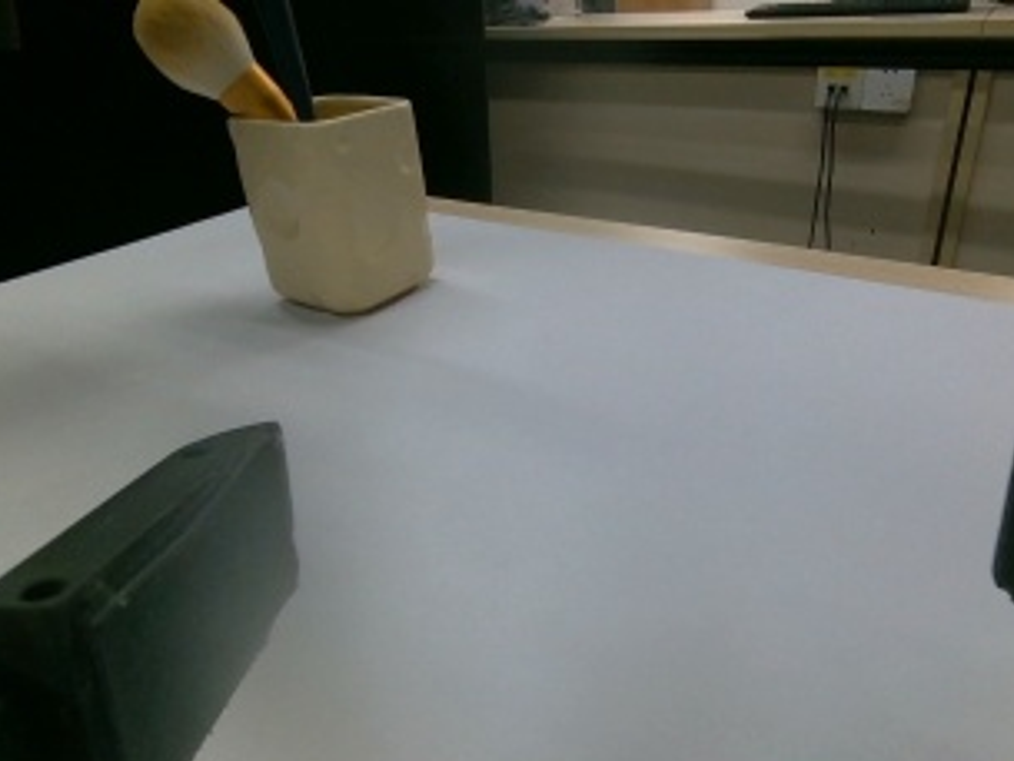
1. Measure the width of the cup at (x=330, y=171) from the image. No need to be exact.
10cm
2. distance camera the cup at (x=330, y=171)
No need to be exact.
38cm
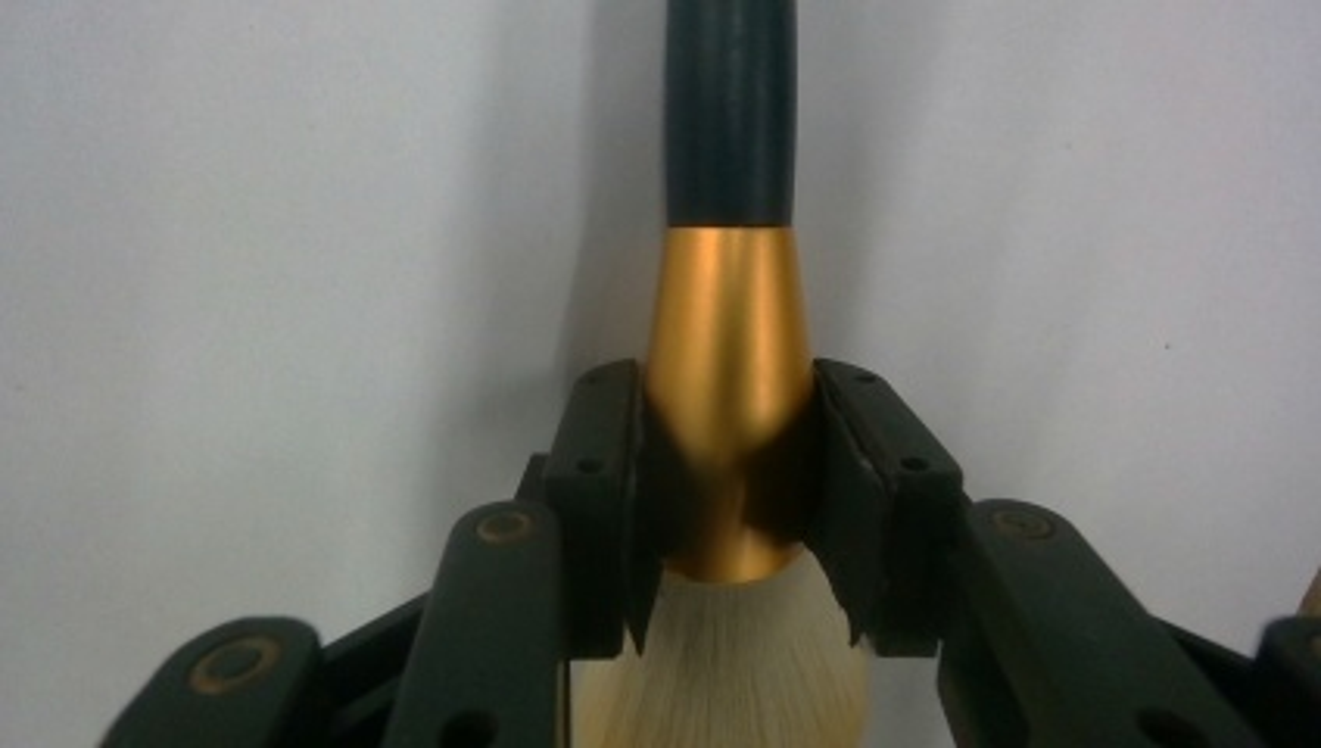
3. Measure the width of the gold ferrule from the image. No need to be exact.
2cm
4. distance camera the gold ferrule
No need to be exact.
8cm
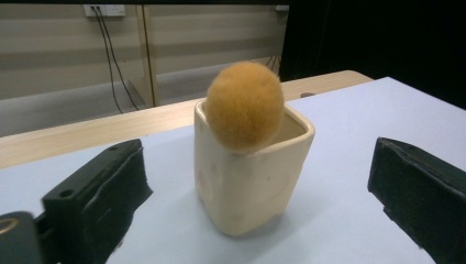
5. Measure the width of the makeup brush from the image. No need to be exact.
4cm
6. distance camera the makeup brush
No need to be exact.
10cm
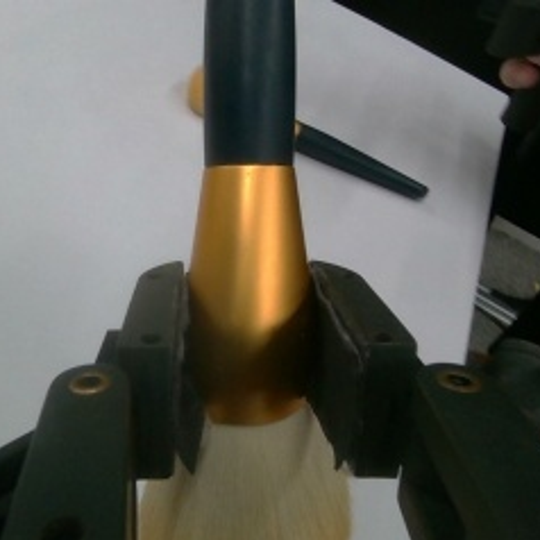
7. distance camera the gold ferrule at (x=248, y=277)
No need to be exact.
8cm
